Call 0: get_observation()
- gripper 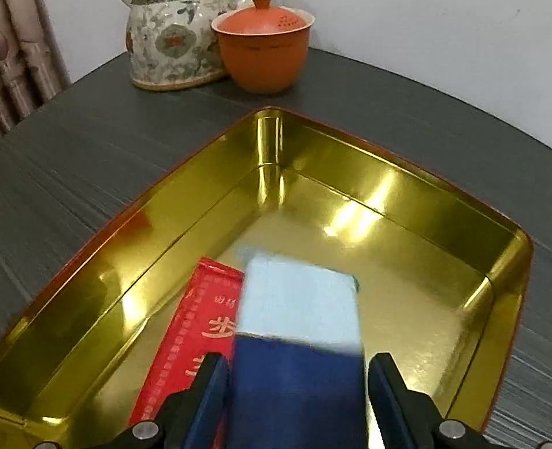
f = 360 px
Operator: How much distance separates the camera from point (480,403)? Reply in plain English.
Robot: From the lens, point (480,403) is about 107 mm away.
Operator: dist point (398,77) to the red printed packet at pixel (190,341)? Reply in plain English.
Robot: The vector from point (398,77) to the red printed packet at pixel (190,341) has a length of 326 mm.
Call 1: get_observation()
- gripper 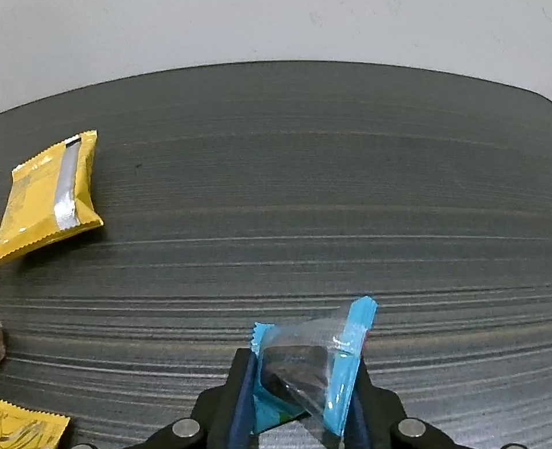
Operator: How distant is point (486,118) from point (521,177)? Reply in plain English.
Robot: Point (486,118) lies at a distance from point (521,177) of about 82 mm.
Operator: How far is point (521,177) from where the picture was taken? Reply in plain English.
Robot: The picture puts point (521,177) at a depth of 207 mm.
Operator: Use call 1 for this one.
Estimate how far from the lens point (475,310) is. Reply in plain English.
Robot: The z-distance from the camera to point (475,310) is 138 mm.
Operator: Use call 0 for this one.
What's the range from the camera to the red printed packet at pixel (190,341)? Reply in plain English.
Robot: Seen from the camera, the red printed packet at pixel (190,341) lies at a depth of 155 mm.
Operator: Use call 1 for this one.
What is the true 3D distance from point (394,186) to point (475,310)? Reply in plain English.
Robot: Between point (394,186) and point (475,310), the distance is 86 mm.
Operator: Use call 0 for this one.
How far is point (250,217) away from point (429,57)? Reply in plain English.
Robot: The distance of point (250,217) from point (429,57) is about 257 mm.
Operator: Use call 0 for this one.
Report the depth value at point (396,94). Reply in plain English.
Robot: From the lens, point (396,94) is about 318 mm away.
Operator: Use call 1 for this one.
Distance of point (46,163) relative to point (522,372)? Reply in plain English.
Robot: Point (522,372) and point (46,163) are 289 mm apart.
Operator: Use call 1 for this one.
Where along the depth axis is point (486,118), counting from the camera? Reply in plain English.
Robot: Point (486,118) is at a depth of 264 mm.
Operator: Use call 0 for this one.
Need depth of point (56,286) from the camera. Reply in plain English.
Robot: The distance from the camera to point (56,286) comes out to 138 mm.
